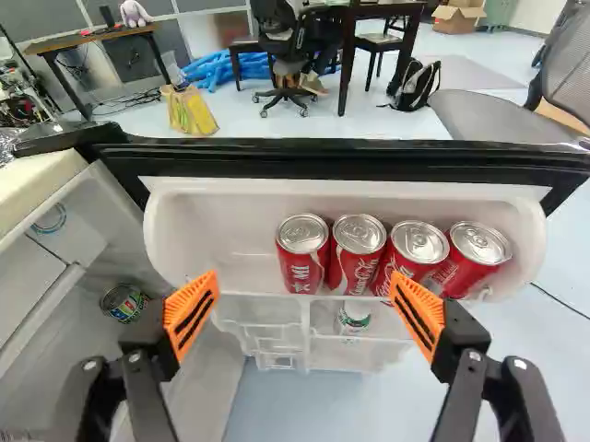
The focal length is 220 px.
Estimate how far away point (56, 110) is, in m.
2.178
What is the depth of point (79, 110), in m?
2.282
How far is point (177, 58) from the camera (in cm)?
265.9
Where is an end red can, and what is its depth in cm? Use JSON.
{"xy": [301, 241], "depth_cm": 21.8}
